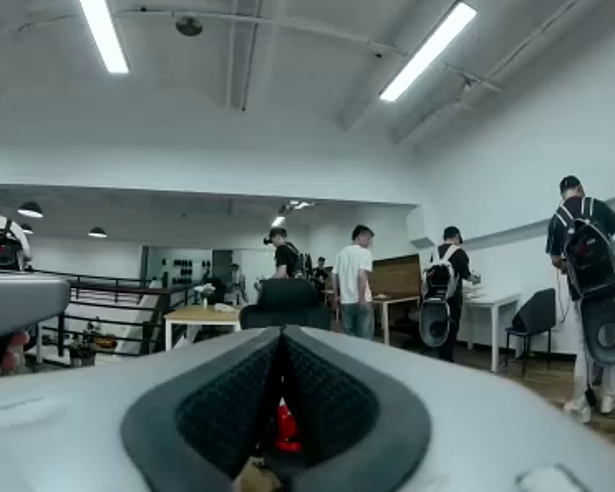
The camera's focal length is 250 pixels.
Q1. I need to know which is nearer the camera, the surface at (244, 323) or the surface at (355, 90).
A1. the surface at (244, 323)

Q2. The surface at (267, 209) and the surface at (343, 2): which is further from the camera?
A2. the surface at (267, 209)

Q3. How far from the camera would you say the surface at (90, 173) is? A rough figure will do.
A3. 231 centimeters

Q4. Say the depth of the surface at (466, 211). A rough figure will do.
A4. 307 centimeters

Q5. Could you tell me how far apart the surface at (267, 209) and the surface at (355, 90) really are? A rough figure will do.
A5. 357 centimeters

Q6. What is the Euclidean distance between the surface at (244, 323) and the surface at (189, 123)? A rough figure will do.
A6. 274 centimeters

Q7. Range to the surface at (189, 123)? A rough figure will do.
A7. 275 centimeters

